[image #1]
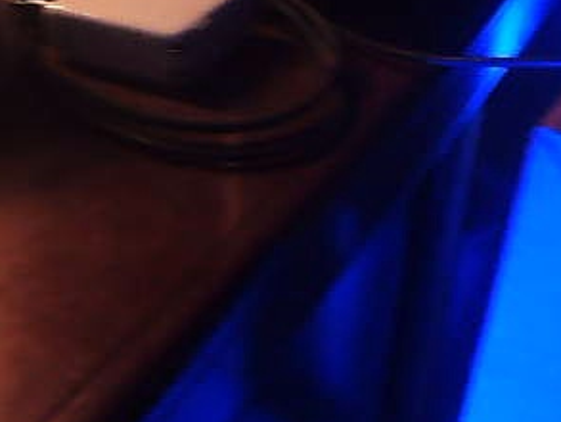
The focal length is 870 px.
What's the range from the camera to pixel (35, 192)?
approx. 335mm
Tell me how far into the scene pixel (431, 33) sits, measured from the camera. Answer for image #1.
approx. 472mm
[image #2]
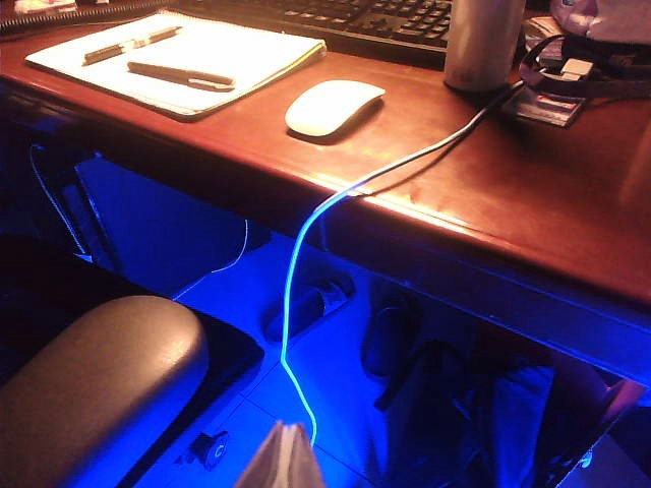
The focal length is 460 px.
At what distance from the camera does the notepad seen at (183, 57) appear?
approx. 534mm
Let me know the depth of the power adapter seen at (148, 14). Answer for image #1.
approx. 409mm
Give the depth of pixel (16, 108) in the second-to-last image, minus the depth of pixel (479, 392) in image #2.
-302mm
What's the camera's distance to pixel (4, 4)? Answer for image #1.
approx. 398mm
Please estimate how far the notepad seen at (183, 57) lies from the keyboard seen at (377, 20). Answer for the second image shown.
approx. 239mm
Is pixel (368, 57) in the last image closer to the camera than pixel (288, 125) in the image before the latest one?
no
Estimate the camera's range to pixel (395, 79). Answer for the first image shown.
approx. 423mm
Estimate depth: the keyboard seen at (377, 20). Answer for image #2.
approx. 573mm
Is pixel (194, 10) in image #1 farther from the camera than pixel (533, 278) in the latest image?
yes
